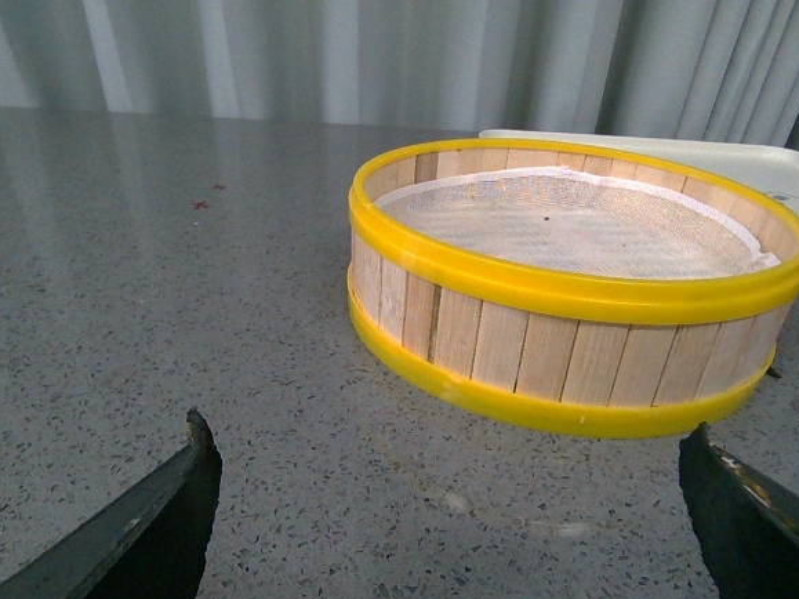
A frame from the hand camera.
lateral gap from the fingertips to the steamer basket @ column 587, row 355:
right: 6.1 cm
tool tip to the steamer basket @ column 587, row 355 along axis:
9.2 cm
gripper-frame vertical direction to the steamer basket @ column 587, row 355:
down
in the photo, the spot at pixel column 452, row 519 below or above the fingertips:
below
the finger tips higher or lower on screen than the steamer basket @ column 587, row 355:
lower
